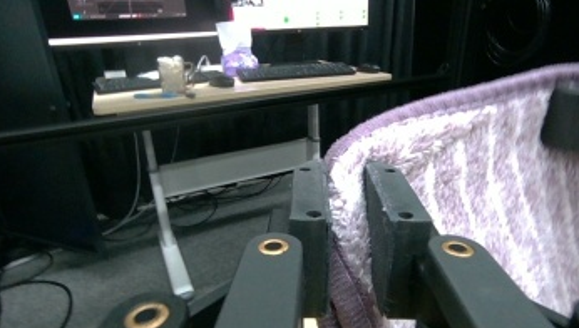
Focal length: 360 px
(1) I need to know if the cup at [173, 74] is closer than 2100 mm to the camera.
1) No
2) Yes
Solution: 2
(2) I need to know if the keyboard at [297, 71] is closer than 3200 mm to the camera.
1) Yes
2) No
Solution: 1
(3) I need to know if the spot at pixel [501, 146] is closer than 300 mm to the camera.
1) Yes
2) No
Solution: 1
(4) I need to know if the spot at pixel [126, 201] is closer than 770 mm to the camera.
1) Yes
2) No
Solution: 2
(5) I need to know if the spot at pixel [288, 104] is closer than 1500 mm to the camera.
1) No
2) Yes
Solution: 2
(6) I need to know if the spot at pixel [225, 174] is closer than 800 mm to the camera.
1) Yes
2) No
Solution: 2
